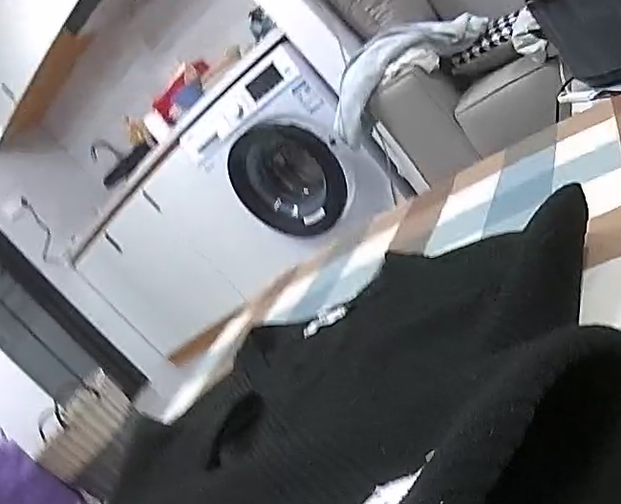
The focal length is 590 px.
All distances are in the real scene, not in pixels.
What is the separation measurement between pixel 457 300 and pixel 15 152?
390.5cm

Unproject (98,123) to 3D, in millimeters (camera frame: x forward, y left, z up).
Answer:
(3596, 1358, 904)

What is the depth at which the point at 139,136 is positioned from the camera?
10.979ft

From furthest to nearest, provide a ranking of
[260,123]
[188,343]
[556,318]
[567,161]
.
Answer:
[188,343], [260,123], [567,161], [556,318]

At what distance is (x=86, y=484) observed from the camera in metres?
1.800

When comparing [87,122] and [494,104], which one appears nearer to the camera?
[494,104]

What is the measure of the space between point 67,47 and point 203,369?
9.596 feet

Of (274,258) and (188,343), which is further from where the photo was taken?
(188,343)

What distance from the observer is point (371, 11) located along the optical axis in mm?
2077

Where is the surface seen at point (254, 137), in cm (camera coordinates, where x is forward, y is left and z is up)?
(231.9, 22.5, 46.5)

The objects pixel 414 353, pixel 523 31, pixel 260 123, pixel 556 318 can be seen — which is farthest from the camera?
pixel 260 123

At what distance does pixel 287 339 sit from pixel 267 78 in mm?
1808

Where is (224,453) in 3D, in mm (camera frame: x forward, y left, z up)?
(464, 74, -165)

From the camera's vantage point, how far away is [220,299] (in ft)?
10.290

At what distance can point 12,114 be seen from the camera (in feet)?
10.516

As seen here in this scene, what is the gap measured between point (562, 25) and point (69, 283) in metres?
3.318

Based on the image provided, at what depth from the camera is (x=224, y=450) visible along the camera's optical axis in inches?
18.45

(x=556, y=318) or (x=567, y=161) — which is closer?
(x=556, y=318)

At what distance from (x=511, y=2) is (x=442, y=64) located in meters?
0.696

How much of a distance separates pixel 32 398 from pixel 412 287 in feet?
7.334

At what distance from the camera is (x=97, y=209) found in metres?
3.764

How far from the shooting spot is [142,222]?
308.8 centimetres

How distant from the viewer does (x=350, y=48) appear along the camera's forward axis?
2107 millimetres
